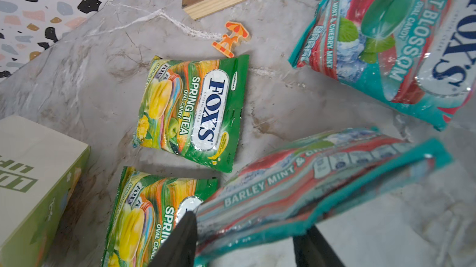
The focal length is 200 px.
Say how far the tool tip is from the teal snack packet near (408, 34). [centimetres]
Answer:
18.4 cm
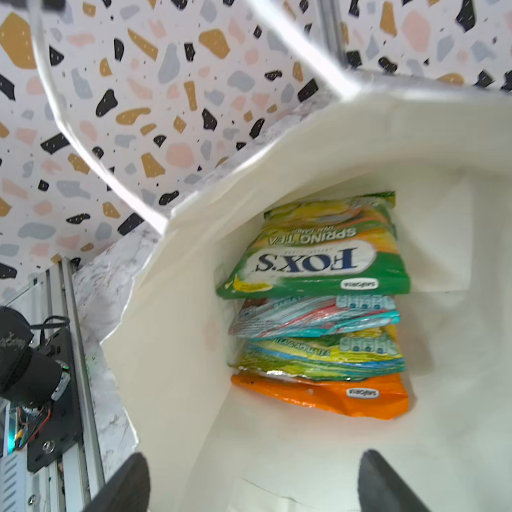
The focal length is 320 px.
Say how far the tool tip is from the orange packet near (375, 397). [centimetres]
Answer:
17.8 cm
